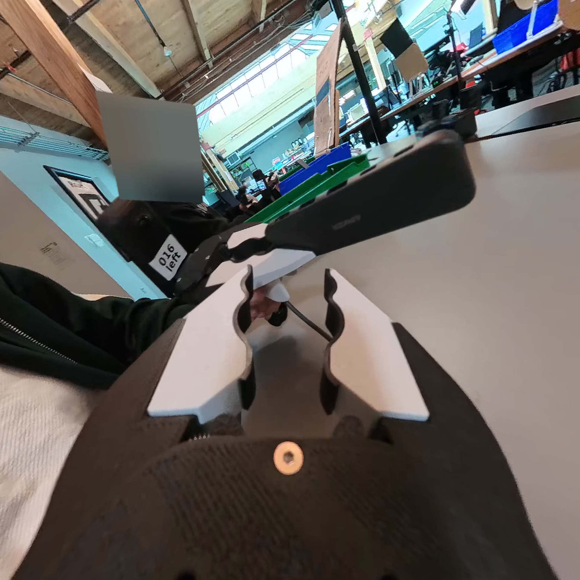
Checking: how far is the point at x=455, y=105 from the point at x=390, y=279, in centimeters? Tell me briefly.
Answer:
The Euclidean distance from the point at x=455, y=105 to the point at x=390, y=279 measures 268.0 centimeters.
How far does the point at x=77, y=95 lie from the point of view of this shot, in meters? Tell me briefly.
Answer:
The point at x=77, y=95 sits 1.447 meters from the camera.
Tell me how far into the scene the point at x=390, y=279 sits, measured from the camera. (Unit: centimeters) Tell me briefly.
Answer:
The distance between the lens and the point at x=390, y=279 is 29.1 centimeters.
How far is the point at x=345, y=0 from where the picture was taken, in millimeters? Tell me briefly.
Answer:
Along the camera's viewing axis, the point at x=345, y=0 is 4918 millimeters out.
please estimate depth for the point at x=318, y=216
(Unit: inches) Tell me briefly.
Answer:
The camera sees the point at x=318, y=216 at a depth of 5.8 inches.
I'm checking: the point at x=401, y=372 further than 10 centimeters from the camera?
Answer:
No
